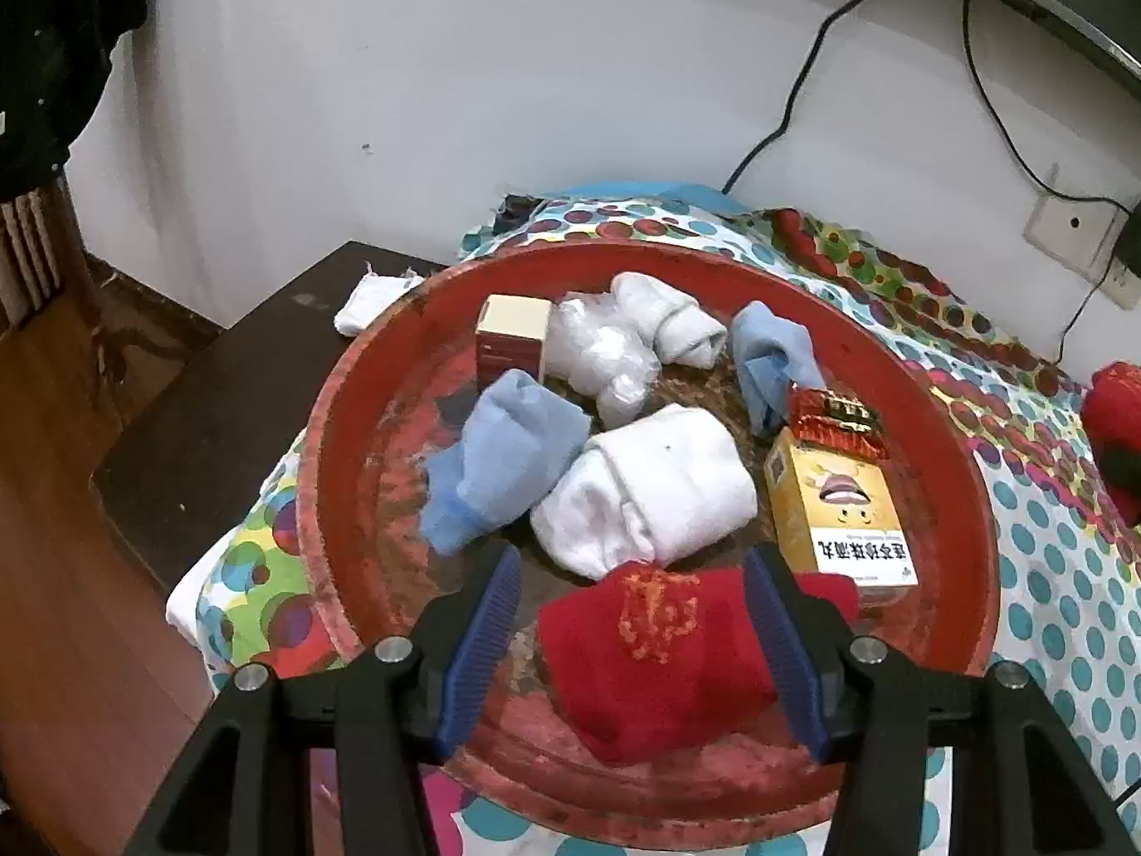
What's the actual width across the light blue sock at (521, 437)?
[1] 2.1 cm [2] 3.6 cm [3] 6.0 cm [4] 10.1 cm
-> [2]
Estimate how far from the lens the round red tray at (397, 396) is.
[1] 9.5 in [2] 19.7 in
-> [1]
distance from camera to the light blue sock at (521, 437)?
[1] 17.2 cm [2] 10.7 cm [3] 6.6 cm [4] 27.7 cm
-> [1]
